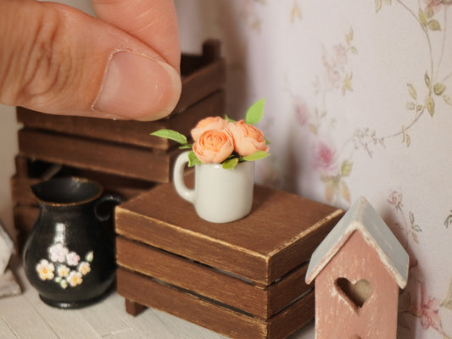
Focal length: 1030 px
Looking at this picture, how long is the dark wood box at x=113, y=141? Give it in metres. around 0.046 metres
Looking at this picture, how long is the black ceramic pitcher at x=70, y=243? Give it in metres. around 0.024 metres
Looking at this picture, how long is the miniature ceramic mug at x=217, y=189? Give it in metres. around 0.014 metres
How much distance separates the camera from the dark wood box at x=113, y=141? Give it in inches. The camera is 8.0 inches from the dark wood box at x=113, y=141.
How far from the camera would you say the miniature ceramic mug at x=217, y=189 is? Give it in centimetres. 17.5 centimetres from the camera.
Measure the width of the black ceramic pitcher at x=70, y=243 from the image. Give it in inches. About 0.6 inches.
